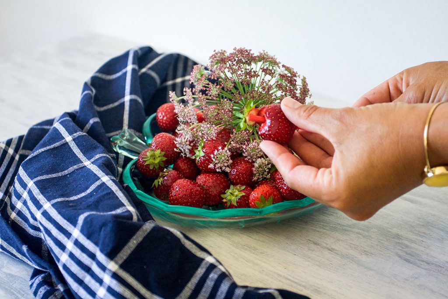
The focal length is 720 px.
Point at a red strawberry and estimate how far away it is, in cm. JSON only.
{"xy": [272, 124], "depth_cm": 70.6}
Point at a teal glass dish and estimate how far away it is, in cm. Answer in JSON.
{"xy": [212, 212], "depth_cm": 71.3}
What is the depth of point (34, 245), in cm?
70.7
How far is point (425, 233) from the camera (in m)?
0.746
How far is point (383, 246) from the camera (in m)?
0.724
